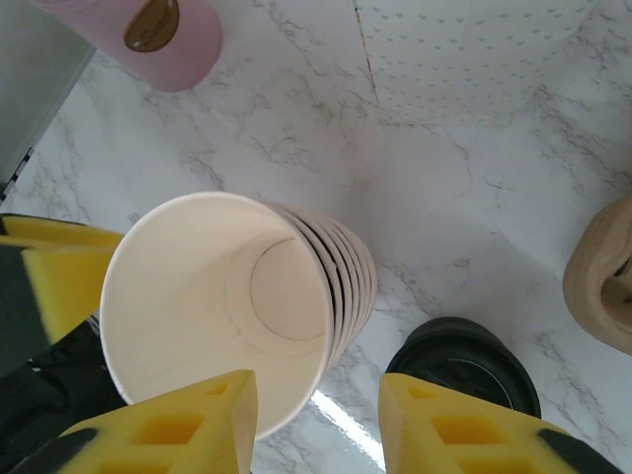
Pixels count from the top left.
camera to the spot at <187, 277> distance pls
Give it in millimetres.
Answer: About 182 mm
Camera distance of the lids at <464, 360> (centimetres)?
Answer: About 21.8 cm
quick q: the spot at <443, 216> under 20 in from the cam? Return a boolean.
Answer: True
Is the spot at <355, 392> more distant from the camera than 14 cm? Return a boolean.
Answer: True
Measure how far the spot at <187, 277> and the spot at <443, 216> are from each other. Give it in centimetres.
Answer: About 23.5 cm
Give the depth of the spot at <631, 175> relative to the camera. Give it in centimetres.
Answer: About 30.4 cm
